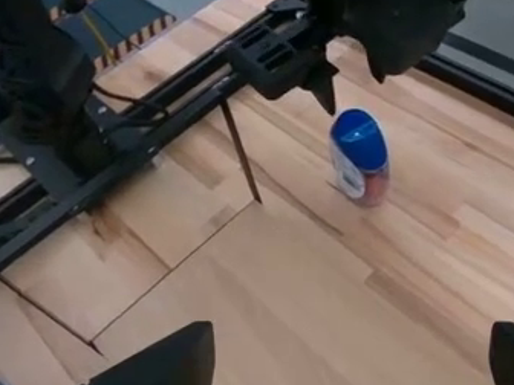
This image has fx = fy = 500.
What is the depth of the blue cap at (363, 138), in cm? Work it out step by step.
True size ≈ 4.0 cm
Edge pixels: (346, 156), (377, 124)
Apparent size = √((377 − 346)² + (156 − 124)²) = 45 px
Distance from the camera = focal length × true size / apparent size = 500 × 4.0 / 45 = 44.4 cm
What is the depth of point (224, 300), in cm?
43.4
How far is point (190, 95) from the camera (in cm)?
64.0
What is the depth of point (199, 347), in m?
0.094
